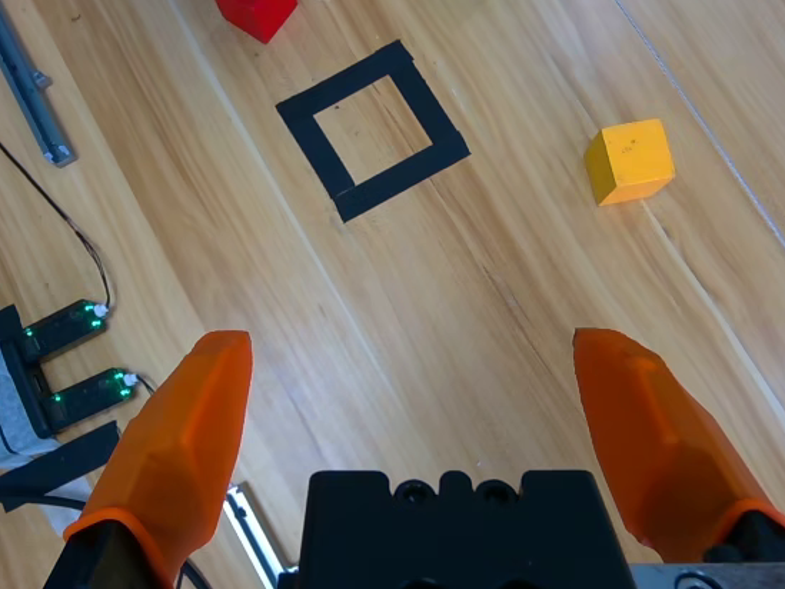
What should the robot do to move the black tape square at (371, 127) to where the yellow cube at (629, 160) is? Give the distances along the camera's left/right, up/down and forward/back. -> Right by 16.5 centimetres, down by 3.6 centimetres, back by 4.6 centimetres.
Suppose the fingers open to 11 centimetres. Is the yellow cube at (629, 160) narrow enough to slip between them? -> Yes.
